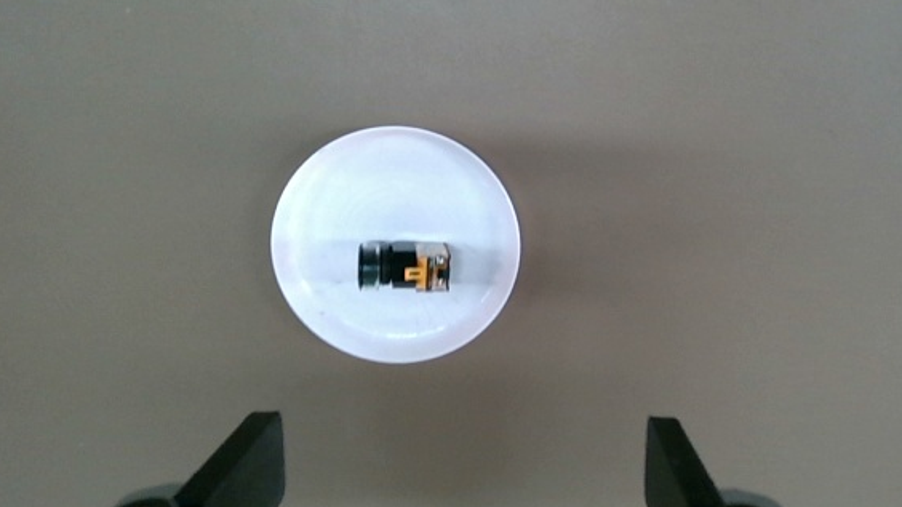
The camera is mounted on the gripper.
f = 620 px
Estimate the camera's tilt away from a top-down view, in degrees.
17
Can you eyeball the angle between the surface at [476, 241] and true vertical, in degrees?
87
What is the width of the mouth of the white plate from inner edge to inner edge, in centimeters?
17
